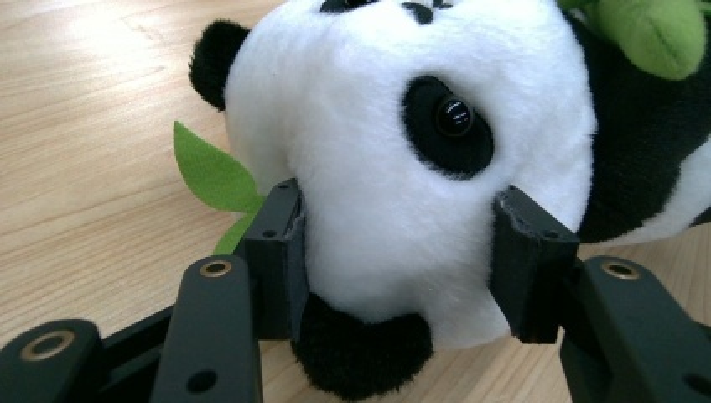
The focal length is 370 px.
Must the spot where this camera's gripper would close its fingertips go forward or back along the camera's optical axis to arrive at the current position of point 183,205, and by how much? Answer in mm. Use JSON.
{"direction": "forward", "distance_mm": 42}

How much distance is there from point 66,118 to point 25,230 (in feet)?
0.193

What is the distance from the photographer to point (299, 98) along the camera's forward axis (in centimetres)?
8.3

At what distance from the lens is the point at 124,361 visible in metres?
0.063

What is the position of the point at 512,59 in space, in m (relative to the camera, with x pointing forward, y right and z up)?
(0.079, 0.034, 0.031)

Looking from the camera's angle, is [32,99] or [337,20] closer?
[337,20]

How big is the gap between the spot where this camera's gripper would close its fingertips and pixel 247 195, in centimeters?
4.5

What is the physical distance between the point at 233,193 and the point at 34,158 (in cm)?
10.0

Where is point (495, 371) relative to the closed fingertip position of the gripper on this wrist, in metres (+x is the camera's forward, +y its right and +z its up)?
(0.036, 0.047, -0.067)

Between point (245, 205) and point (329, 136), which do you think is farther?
point (245, 205)

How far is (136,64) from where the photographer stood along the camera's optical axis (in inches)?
7.60

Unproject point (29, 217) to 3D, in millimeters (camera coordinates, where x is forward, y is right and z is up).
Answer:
(135, -122, -6)

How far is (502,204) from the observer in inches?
3.04

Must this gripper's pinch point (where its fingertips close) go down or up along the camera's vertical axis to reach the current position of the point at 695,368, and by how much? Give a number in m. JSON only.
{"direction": "down", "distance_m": 0.019}

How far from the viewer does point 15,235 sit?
0.130m

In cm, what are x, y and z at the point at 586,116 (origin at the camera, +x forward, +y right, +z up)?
(8.6, 5.5, 2.0)

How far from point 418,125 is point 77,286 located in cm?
12.9

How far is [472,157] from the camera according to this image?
3.13 inches

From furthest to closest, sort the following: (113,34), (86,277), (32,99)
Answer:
(113,34) → (32,99) → (86,277)

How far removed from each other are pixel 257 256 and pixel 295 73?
4.3 centimetres

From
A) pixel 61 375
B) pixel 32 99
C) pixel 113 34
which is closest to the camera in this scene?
pixel 61 375

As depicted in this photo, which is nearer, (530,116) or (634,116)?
(530,116)

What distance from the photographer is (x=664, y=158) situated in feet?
0.345

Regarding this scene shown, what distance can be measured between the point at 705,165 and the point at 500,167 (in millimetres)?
79

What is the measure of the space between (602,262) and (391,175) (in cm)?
4.1

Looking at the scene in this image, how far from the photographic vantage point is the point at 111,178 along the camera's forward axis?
0.500 ft

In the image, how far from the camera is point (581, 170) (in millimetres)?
90
